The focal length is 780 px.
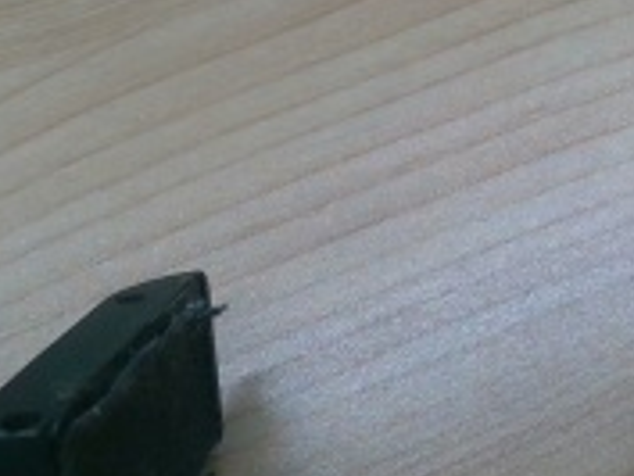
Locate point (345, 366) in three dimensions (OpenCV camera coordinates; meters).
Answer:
(0.004, 0.018, 0.110)

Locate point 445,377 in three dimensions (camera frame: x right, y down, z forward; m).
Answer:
(0.018, 0.020, 0.107)

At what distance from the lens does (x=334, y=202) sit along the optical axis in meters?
0.124

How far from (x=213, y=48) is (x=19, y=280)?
0.169 feet

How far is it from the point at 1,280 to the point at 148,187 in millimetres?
25

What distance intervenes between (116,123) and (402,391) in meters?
0.067

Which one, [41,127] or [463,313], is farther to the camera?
[41,127]

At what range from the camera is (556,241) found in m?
0.116

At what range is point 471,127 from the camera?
5.06 inches

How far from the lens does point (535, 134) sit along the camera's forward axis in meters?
0.127

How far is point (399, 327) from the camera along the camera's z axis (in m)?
0.112

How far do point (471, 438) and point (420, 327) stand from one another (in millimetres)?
18

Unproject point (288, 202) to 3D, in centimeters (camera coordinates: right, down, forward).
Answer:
(-0.4, -0.5, 12.5)

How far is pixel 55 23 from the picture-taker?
0.493ft

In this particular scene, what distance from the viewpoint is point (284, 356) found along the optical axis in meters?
0.112

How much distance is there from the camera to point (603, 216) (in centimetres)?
11.7

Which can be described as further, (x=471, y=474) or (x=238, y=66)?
(x=238, y=66)

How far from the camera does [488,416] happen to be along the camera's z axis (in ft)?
0.341

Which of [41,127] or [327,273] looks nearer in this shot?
[327,273]
